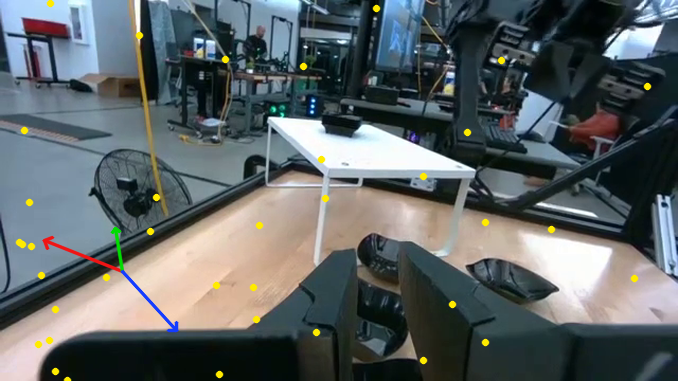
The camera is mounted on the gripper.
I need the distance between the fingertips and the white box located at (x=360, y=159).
0.330m.
